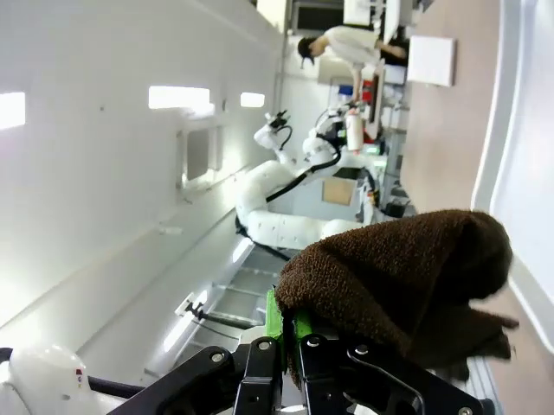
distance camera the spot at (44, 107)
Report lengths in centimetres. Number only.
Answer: 135.2
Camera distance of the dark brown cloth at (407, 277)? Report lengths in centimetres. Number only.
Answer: 11.0
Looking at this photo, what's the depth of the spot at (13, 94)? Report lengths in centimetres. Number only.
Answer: 112.1
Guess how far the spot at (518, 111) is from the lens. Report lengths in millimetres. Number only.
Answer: 297
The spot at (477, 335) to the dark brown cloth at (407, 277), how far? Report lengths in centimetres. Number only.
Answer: 5.7
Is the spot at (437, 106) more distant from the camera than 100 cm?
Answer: nope
